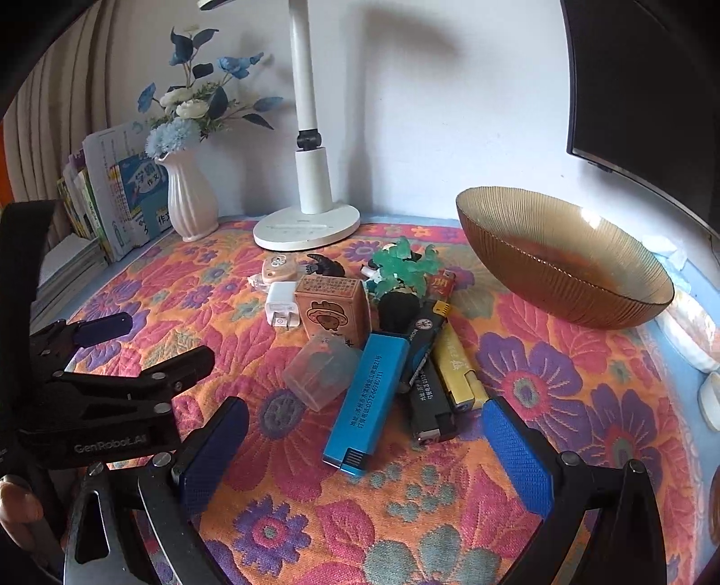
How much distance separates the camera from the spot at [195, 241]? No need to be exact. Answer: 40 centimetres
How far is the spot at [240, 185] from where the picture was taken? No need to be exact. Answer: 48 centimetres
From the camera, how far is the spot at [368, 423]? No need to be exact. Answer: 13 centimetres
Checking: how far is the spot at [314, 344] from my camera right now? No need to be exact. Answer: 16 centimetres
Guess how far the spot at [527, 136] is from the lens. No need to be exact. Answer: 30 centimetres
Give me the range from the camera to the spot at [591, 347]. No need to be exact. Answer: 19 centimetres
